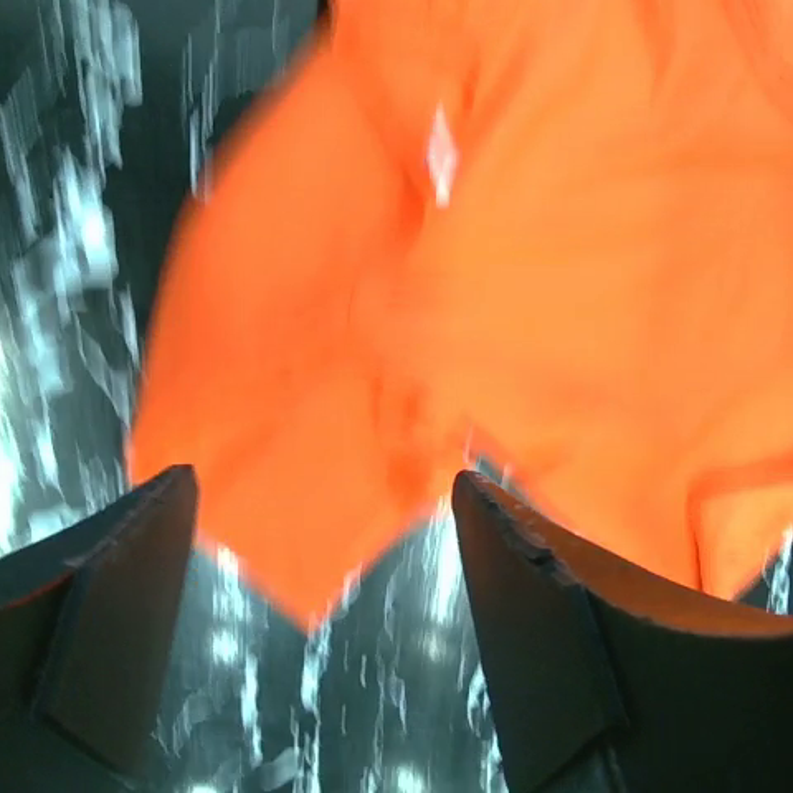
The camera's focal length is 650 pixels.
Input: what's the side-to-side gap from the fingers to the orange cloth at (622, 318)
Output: 0.170 m right
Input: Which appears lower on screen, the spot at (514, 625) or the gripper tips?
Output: the spot at (514, 625)
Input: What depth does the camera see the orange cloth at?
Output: 0.374 m
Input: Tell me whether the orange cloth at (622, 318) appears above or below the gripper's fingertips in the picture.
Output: above
